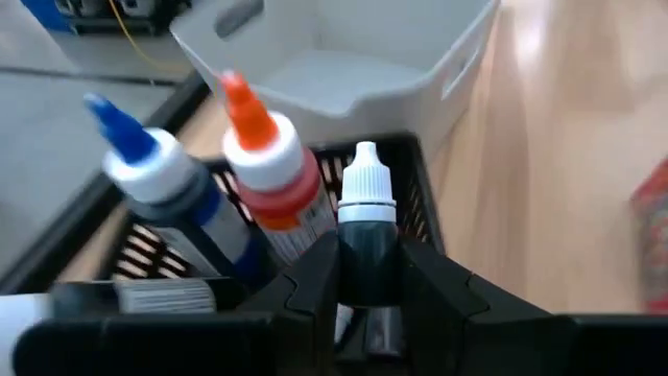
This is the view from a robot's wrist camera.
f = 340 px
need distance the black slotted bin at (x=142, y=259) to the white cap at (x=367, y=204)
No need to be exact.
About 6 inches apart.
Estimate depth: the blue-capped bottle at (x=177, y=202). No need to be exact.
The blue-capped bottle at (x=177, y=202) sits about 5 inches away.
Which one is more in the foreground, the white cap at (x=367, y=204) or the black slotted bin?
That's the white cap.
